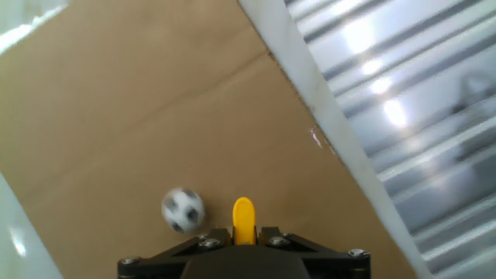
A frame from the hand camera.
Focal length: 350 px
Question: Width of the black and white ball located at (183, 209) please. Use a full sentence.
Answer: To grasp the black and white ball located at (183, 209), the gripper must open about 0.039 m.

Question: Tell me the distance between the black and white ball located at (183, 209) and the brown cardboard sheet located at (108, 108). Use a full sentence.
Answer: The 3D distance between the black and white ball located at (183, 209) and the brown cardboard sheet located at (108, 108) comes to 0.129 m.

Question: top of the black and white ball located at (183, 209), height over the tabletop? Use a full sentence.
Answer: Measured up from the tabletop, the highest point of the black and white ball located at (183, 209) is at 0.037 m.

